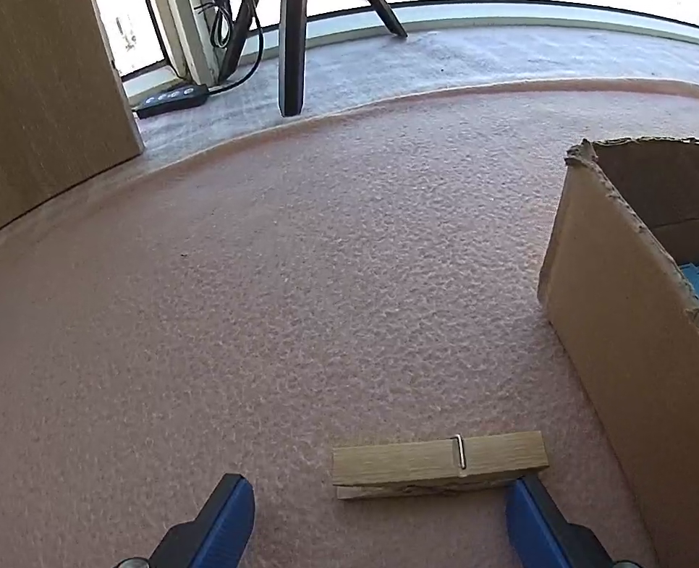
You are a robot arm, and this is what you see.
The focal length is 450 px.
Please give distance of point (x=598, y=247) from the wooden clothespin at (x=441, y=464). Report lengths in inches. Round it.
3 inches
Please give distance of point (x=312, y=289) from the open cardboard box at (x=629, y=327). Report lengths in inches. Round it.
5 inches
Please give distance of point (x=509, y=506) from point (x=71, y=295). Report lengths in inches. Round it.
9 inches
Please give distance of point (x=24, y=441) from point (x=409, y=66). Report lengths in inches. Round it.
14 inches
